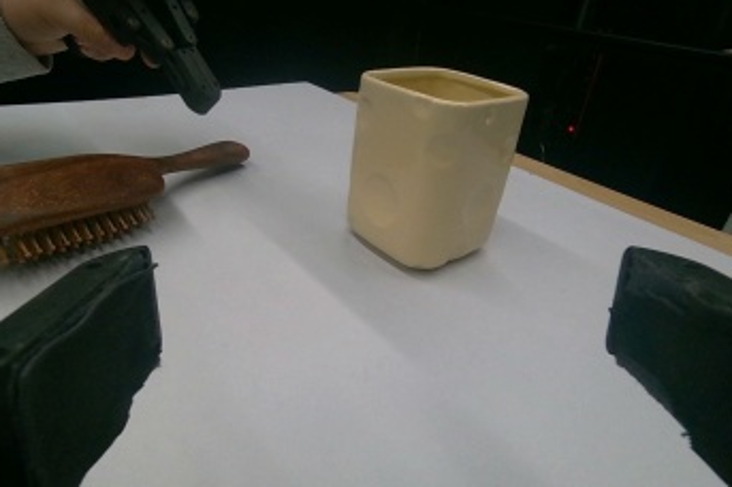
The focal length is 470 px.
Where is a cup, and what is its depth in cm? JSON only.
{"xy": [438, 116], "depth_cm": 24.0}
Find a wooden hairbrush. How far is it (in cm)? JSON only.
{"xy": [45, 206], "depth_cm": 25.8}
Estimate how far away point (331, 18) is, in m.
1.218
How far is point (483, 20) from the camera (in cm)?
125.2
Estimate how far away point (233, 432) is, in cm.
18.8
